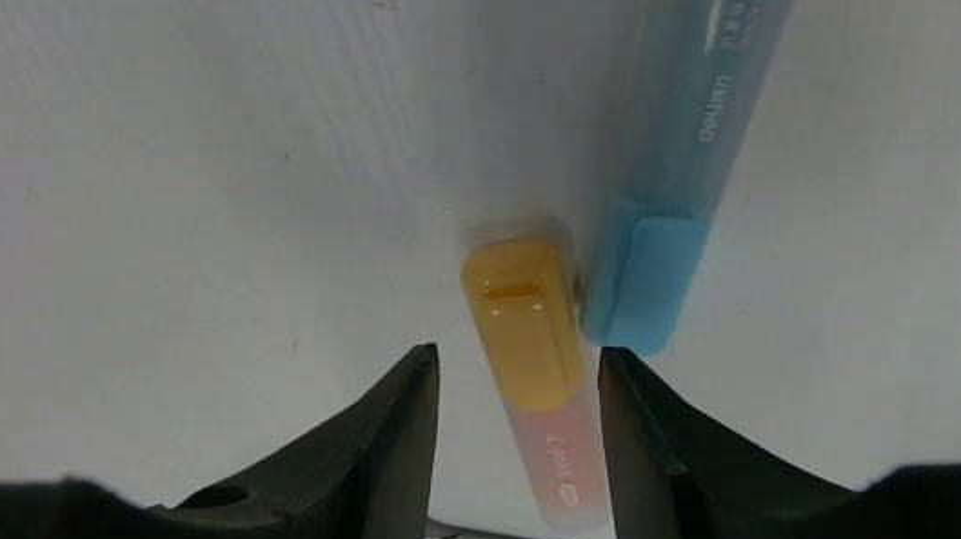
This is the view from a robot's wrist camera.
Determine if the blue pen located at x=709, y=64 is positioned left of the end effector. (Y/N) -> N
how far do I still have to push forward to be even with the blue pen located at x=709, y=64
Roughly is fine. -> About 3 cm along the axis.
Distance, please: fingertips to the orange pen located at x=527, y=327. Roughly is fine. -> 2 cm in a straight line.
